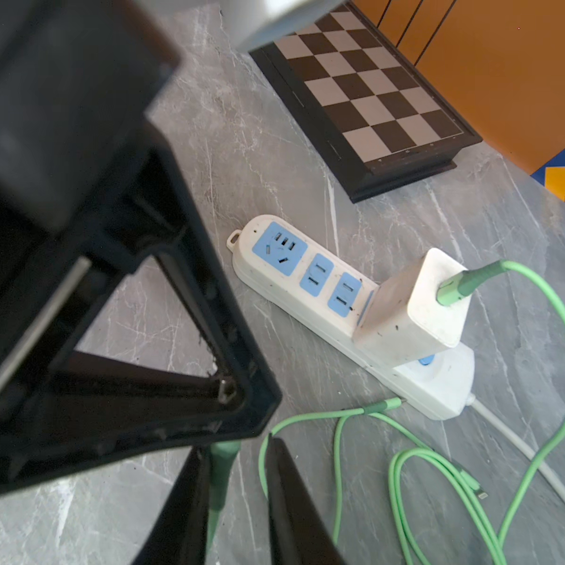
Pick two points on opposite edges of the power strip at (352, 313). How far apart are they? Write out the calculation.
Real size ≈ 5.5 cm
Edges: (330, 344), (375, 283)
Apparent size = √((375 - 330)² + (344 - 283)²) = 76 px
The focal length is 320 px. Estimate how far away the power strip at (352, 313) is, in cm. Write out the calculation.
Depth = focal length × real size / apparent size = 320 × 5.5 / 76 = 23.2 cm
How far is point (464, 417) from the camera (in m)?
0.239
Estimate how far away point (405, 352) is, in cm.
18.6
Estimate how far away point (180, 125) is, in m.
0.318
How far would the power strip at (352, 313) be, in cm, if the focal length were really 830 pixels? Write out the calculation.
Depth = focal length × real size / apparent size = 830 × 5.5 / 76 = 60.1 cm
